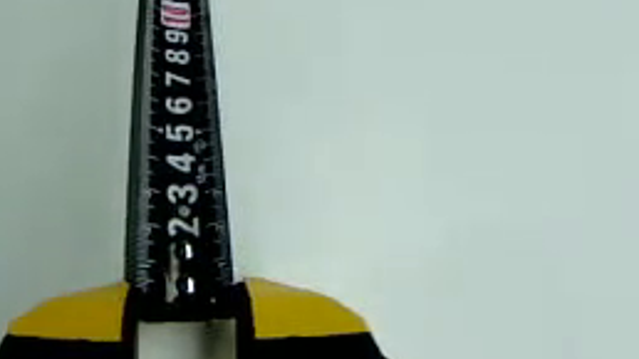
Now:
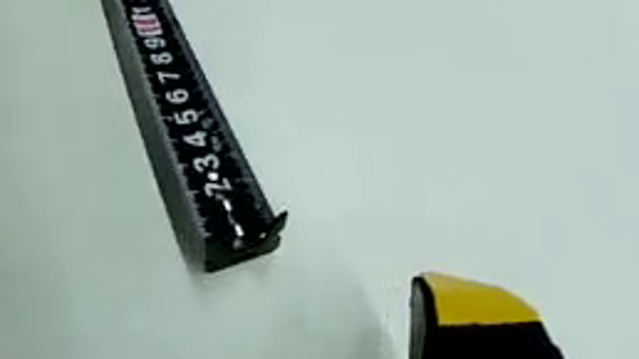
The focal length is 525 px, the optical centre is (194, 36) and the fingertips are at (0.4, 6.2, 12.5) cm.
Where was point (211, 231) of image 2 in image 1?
[156, 277]
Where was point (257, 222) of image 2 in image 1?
[210, 283]
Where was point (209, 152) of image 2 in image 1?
[190, 181]
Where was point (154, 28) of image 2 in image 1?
[182, 20]
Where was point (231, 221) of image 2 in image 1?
[185, 273]
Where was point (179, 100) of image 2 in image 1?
[179, 110]
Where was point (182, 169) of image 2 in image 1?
[150, 195]
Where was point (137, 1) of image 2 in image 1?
out of view
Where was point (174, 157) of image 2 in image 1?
[147, 177]
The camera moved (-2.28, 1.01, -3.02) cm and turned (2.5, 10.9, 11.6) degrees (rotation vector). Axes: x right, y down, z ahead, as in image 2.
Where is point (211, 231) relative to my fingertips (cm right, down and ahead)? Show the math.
Same point in image 1: (156, 277)
Lens distortion: large, but it has little effect on this depth
Without the rotation = (156, 277) rotated by (-2.5, -10.9, -11.6) degrees = (107, 325)
Parallax in x = 107 - 211 = -104 px
Pixels from centre = 107 - 194 = -87 px
Depth = (focal length × move right - pixels from centre × move ahead) / parallax = (525 × (-2.28) - (-87) × (-3.02)) / (-104) = (-1197 - 262.74) / (-104) = -1459.74 / (-104) = 14.0 cm
Right of the camera ≈ 0.5 cm
Down from the camera ≈ 5.5 cm
From the fingertips = (right, down, depth) - fingertips = (0.5, 5.5, 14.0) - (0.4, 6.2, 12.5) = (0.1, -0.7, 1.5) cm
Is that point where the fingertips would close? maybe
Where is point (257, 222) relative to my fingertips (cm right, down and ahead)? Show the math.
Same point in image 1: (210, 283)
Lens distortion: large, but it has little effect on this depth
Without the rotation = (210, 283) rotated by (-2.5, -10.9, -11.6) degrees = (163, 314)
Parallax in x = 163 - 257 = -94 px
Pixels from centre = 163 - 194 = -31 px
Depth = (focal length × move right - pixels from centre × move ahead) / parallax = (525 × (-2.28) - (-31) × (-3.02)) / (-94) = (-1197 - 93.62) / (-94) = -1290.62 / (-94) = 13.7 cm
Right of the camera ≈ 1.7 cm
Down from the camera ≈ 5.1 cm
From the fingertips = (right, down, depth) - fingertips = (1.7, 5.1, 13.7) - (0.4, 6.2, 12.5) = (1.3, -1.1, 1.2) cm
Is that point where the fingertips would close? maybe
